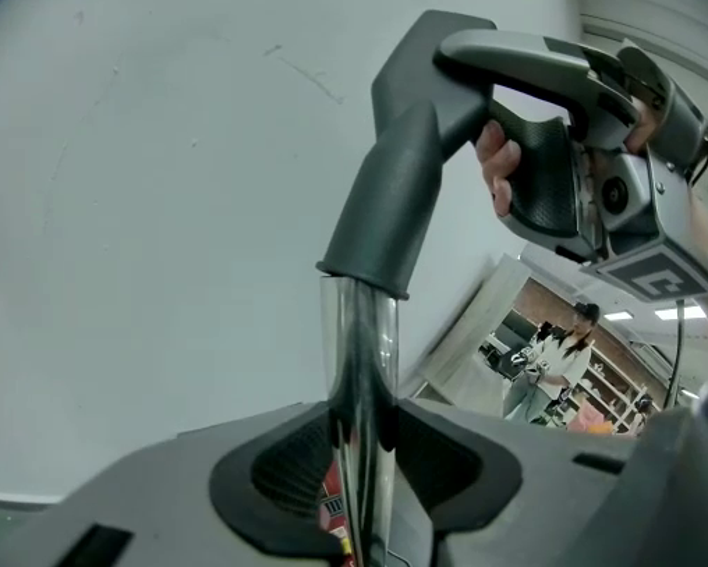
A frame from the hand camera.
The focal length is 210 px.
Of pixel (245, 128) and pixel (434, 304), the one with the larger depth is pixel (434, 304).
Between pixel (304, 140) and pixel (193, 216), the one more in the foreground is pixel (193, 216).
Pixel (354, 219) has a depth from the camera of 0.095 m.
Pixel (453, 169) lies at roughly 0.356 m from the camera.
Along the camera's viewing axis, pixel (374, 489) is 0.087 m out.
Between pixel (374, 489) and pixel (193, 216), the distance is 0.248 m.
